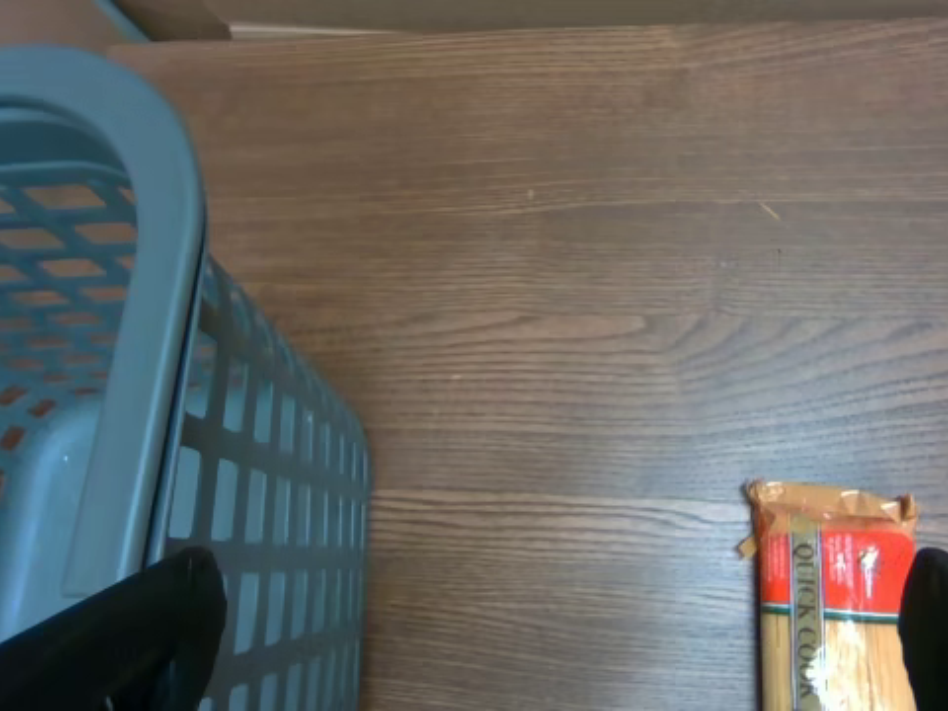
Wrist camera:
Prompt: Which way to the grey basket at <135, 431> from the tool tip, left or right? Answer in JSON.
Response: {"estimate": "left"}

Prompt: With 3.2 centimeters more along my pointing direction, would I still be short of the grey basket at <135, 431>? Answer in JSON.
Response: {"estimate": true}

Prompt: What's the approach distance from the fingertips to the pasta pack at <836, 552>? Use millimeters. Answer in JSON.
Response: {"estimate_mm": 199}

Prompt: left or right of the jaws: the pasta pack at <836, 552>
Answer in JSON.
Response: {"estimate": "right"}

